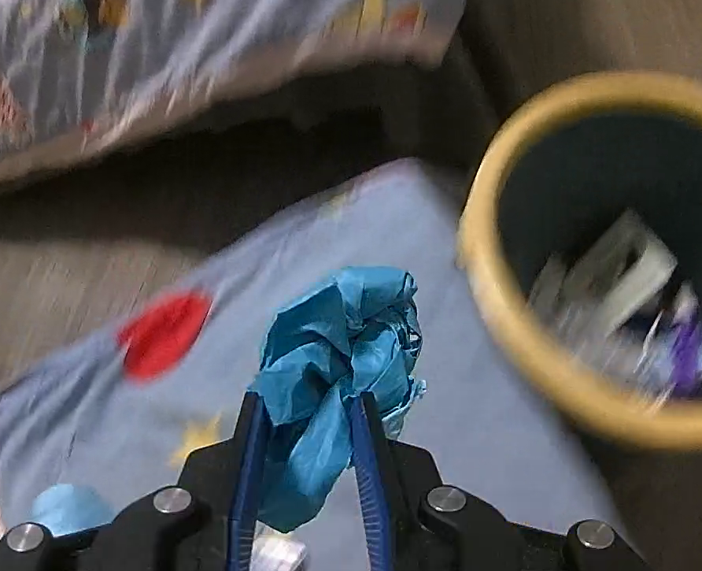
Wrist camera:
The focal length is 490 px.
Relative to the camera, the spot at (419, 30) sits at a depth of 11.6 in.
Comparing how far the spot at (386, 532) and the spot at (16, 423) are from the camera, the farther is the spot at (16, 423).
The estimated depth of the spot at (260, 291) from the camera is 13.7 in.
Measured in 3D, the distance from the spot at (676, 570) to the spot at (260, 291) is 18.7 in.
